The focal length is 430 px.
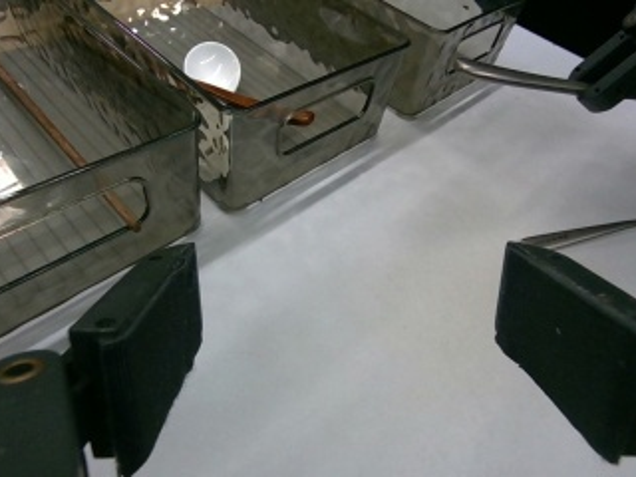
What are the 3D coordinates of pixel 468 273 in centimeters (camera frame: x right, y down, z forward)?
(9.4, 2.2, 27.1)

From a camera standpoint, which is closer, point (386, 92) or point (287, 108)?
point (287, 108)

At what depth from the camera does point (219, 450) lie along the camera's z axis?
185mm

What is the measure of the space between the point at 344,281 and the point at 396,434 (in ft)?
0.28

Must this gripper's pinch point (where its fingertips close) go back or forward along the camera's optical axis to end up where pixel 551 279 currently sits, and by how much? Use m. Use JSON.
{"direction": "back", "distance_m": 0.033}

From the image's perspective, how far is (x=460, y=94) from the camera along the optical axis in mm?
407

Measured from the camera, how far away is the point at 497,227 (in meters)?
0.30

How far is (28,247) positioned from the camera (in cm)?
22.7

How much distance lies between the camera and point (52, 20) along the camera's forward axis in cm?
30.2

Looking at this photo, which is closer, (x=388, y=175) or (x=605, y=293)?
(x=605, y=293)

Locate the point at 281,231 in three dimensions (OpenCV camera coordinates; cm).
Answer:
(-2.3, -0.4, 26.7)

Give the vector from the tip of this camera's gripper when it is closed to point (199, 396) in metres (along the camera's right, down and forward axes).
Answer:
(-0.063, 0.065, 0.083)

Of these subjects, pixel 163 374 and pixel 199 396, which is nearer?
pixel 163 374

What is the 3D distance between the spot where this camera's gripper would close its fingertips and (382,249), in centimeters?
16.1

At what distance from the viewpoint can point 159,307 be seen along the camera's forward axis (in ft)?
0.25

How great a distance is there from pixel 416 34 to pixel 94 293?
0.903 feet

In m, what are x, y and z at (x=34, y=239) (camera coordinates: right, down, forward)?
(-0.153, 0.001, 0.230)

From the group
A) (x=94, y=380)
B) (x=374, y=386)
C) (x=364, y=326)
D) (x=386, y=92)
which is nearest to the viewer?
(x=94, y=380)

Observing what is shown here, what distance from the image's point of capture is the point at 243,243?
256 millimetres

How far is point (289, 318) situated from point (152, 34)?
0.980 ft

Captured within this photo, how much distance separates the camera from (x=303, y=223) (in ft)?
0.90

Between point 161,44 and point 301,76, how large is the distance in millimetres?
123

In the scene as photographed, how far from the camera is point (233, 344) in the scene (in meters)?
0.22

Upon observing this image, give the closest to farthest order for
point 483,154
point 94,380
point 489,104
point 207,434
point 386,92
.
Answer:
point 94,380
point 207,434
point 386,92
point 483,154
point 489,104

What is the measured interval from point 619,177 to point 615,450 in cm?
37.0

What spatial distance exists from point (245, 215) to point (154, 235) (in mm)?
61

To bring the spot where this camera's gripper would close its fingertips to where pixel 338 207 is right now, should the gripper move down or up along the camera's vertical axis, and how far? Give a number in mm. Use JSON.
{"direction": "up", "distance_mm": 28}
